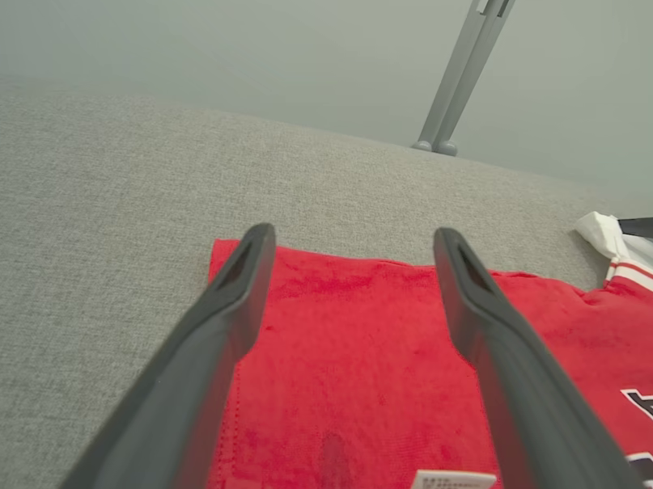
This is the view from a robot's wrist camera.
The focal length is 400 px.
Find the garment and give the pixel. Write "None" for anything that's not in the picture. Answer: x=345, y=345
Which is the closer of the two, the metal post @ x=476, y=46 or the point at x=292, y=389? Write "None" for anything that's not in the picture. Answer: The point at x=292, y=389
